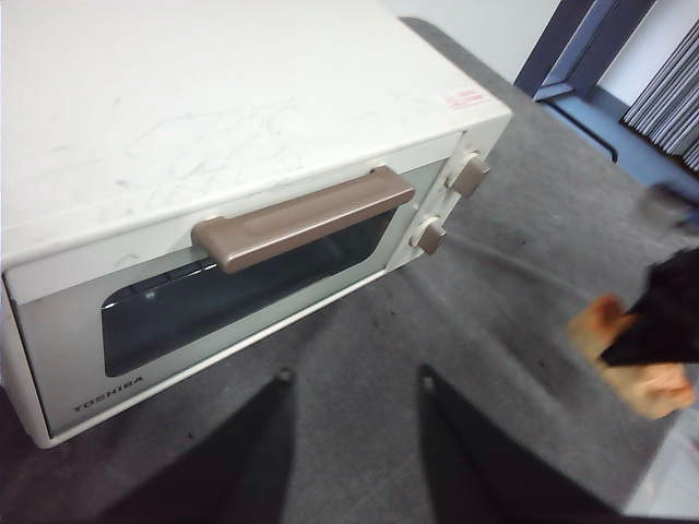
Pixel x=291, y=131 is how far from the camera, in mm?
Somewhere near 276 millimetres.
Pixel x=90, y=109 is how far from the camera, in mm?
Somewhere near 236 millimetres.
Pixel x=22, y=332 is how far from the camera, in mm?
Somewhere near 211 millimetres.
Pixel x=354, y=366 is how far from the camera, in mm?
Somewhere near 438 millimetres.
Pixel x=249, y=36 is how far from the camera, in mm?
Somewhere near 333 millimetres.
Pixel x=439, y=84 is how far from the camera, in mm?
Somewhere near 376 millimetres.
